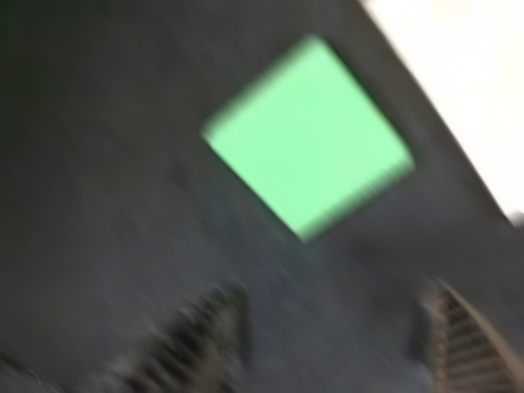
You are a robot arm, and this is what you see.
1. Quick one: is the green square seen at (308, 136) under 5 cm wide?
yep
